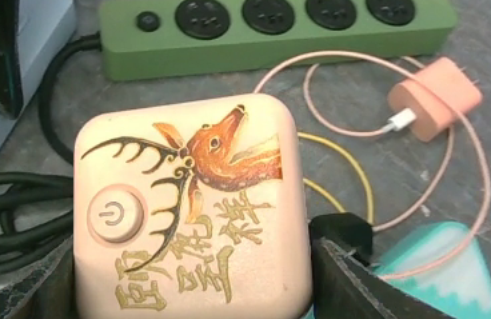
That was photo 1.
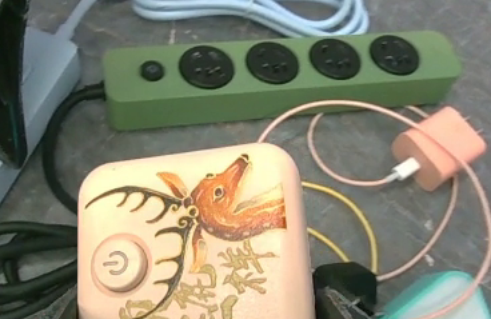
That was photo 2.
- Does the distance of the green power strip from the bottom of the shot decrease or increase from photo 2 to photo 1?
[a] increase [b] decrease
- a
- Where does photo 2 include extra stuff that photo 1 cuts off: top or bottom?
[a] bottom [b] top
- b
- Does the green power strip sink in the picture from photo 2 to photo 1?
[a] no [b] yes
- a
